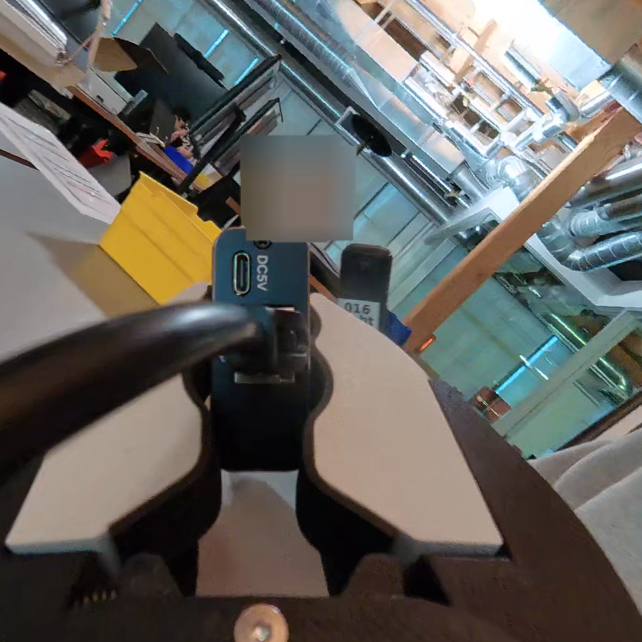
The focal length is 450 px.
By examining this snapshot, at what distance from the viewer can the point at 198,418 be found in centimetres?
8.0

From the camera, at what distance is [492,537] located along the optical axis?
6.7cm

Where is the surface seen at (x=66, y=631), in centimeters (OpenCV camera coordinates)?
(-2.9, 3.5, 4.6)

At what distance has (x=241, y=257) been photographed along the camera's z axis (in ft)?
0.321

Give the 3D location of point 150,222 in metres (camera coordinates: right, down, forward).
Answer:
(-0.205, -0.114, 0.509)

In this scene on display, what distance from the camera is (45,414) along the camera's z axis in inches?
1.44

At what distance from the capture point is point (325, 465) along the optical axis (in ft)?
0.244

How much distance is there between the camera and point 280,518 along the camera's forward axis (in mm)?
351

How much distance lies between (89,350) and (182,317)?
14mm

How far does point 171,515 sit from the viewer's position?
2.57 inches

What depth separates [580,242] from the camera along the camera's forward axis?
418.4 cm

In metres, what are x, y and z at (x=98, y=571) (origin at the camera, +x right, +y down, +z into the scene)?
(-0.031, 0.035, 0.058)

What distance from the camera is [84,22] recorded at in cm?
37.1
